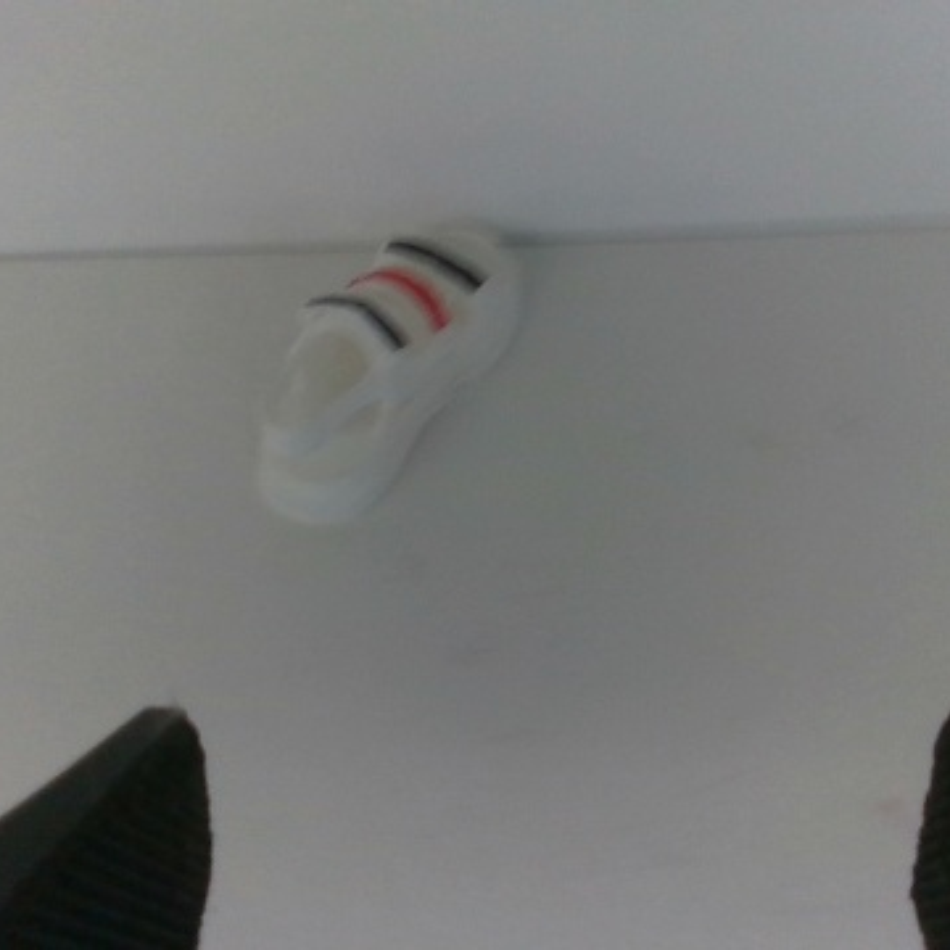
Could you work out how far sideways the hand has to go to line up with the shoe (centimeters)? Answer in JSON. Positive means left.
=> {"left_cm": 4.2}
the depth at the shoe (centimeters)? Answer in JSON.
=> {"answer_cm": 39.3}
